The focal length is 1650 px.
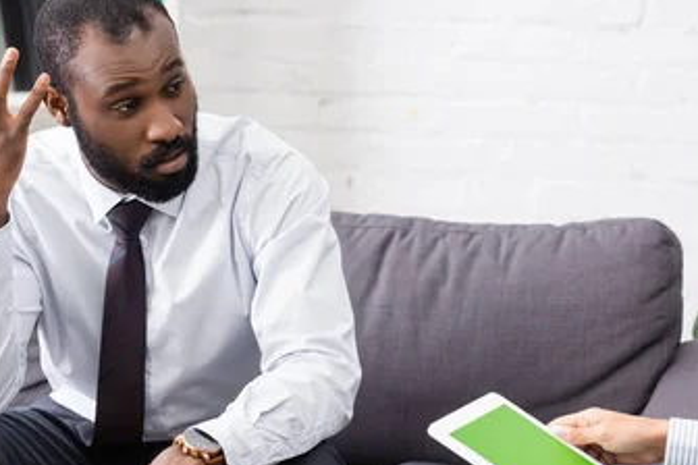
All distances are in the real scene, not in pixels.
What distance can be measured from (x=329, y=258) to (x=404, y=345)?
354 millimetres

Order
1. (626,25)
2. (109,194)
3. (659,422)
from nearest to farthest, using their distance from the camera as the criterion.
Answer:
(659,422)
(109,194)
(626,25)

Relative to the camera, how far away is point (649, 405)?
2527 millimetres

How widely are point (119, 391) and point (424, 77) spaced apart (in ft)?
4.87

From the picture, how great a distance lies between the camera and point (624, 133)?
358 cm

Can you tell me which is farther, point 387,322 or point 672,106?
point 672,106

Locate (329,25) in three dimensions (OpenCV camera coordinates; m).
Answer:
(-0.04, -0.45, 3.61)

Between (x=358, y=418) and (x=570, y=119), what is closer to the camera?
(x=358, y=418)

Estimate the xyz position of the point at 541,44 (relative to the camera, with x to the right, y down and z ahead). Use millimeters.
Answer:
(417, -408, 3577)

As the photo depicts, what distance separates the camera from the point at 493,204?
12.0 feet

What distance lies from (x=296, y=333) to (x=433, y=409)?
45 cm

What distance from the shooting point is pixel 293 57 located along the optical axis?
3626mm

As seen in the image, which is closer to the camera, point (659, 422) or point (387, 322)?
point (659, 422)

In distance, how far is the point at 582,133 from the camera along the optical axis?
360 cm

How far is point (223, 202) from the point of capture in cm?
238

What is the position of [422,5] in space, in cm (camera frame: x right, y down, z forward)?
(16, -49, 360)

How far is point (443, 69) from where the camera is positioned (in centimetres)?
361

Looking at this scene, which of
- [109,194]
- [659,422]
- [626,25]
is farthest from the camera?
[626,25]

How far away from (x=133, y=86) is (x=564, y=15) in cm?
153

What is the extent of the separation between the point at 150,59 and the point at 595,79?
1.54 meters

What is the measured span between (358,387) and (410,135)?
4.22ft

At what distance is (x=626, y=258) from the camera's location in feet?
8.61

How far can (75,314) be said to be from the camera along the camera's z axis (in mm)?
2399
